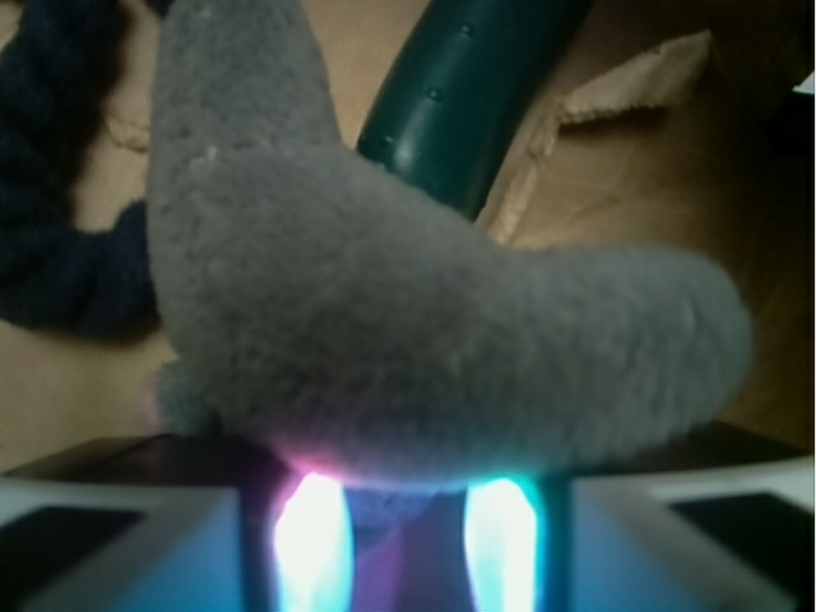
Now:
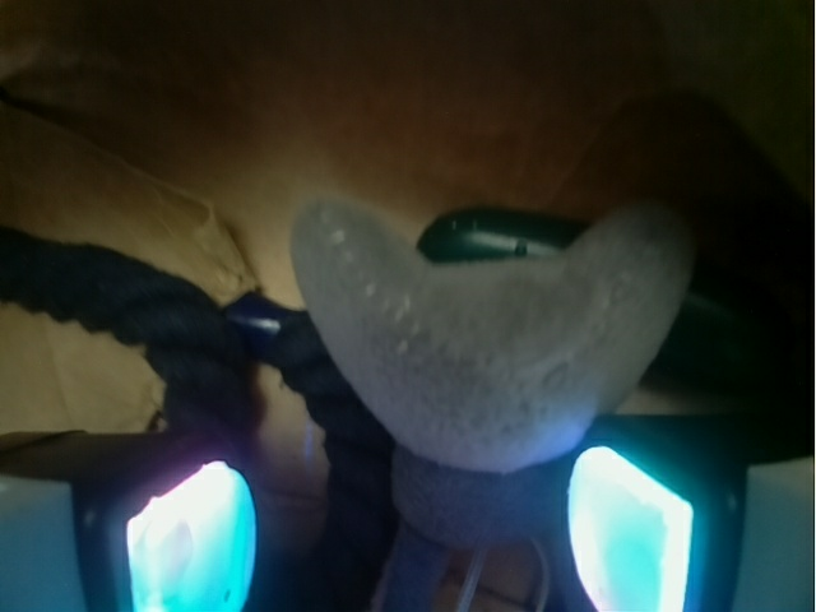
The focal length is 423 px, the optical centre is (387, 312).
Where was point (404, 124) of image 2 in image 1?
out of view
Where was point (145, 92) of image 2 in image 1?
out of view
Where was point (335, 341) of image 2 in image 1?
moved
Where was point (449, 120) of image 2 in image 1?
out of view
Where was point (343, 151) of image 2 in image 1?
out of view
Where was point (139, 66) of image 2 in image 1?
out of view
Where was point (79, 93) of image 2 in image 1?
out of view
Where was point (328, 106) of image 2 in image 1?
out of view
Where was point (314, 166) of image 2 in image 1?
out of view
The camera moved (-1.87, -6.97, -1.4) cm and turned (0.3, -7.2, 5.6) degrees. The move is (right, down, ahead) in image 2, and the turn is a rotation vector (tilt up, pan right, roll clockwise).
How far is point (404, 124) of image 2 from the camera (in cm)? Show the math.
Same point in image 1: out of view, so can't triangulate
Estimated depth ≈ 8.5 cm
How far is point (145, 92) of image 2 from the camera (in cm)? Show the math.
Same point in image 1: out of view, so can't triangulate
Estimated depth ≈ 9.4 cm
